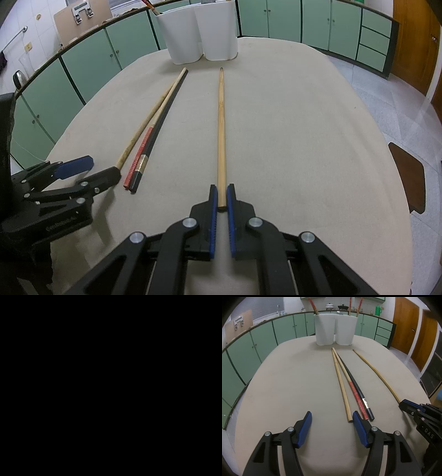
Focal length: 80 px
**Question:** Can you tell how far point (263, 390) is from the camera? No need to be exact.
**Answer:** 6 in

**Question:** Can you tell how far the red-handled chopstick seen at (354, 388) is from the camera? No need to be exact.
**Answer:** 6 in

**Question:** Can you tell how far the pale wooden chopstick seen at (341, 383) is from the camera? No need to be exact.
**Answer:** 6 in

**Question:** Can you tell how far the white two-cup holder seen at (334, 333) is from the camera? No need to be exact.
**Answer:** 10 in

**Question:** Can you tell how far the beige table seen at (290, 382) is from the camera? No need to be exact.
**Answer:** 6 in

